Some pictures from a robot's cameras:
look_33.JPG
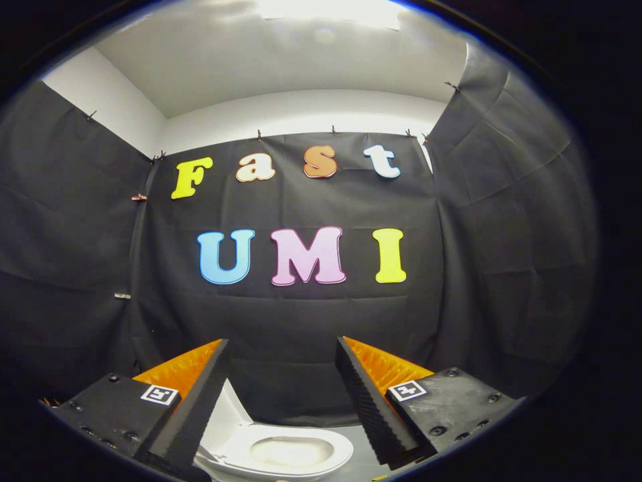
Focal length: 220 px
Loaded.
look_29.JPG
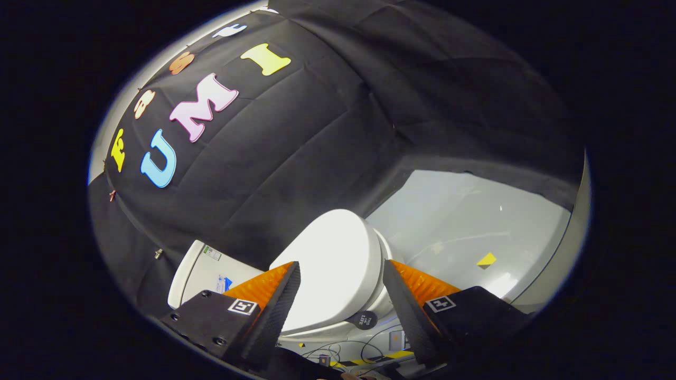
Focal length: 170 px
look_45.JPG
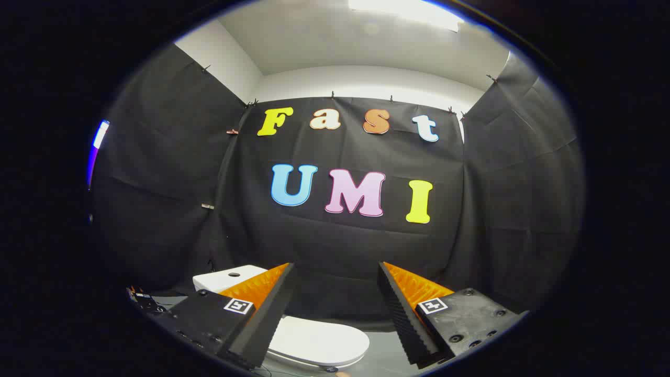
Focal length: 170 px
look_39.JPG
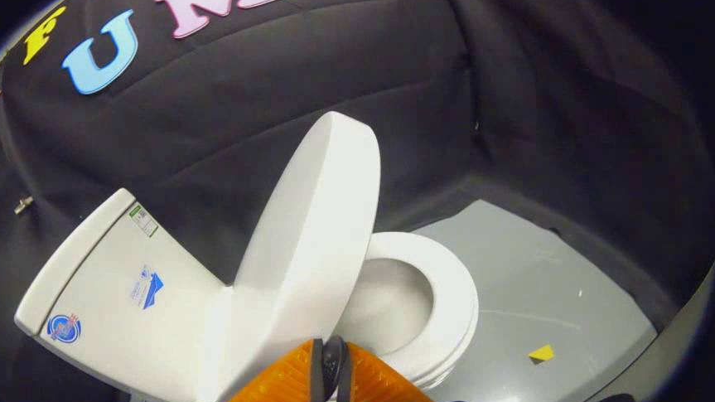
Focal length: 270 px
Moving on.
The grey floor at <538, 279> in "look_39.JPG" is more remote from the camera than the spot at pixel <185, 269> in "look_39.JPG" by three inches.
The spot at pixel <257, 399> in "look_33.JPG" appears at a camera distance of thirty-three inches.
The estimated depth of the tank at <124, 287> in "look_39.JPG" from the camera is twelve inches.
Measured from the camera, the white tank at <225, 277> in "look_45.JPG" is nineteen inches away.
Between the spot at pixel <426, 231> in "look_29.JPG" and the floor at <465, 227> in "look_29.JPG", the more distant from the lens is the spot at pixel <426, 231> in "look_29.JPG".
